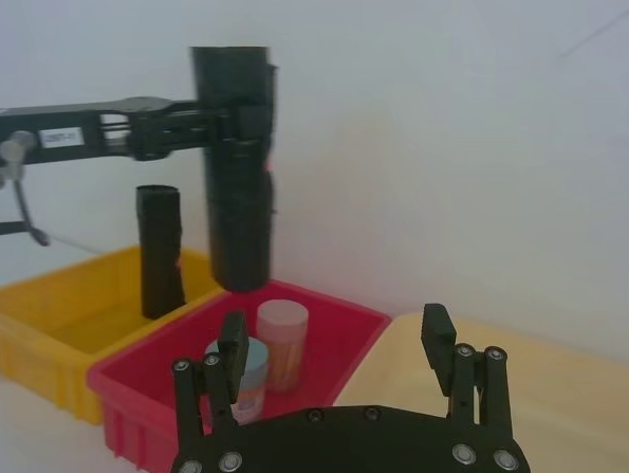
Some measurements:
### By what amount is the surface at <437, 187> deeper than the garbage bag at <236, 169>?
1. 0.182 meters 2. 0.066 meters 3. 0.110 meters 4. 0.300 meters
1

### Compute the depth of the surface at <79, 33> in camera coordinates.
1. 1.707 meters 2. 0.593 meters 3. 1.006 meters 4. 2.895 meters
2

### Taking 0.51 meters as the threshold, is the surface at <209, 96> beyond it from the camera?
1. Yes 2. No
2

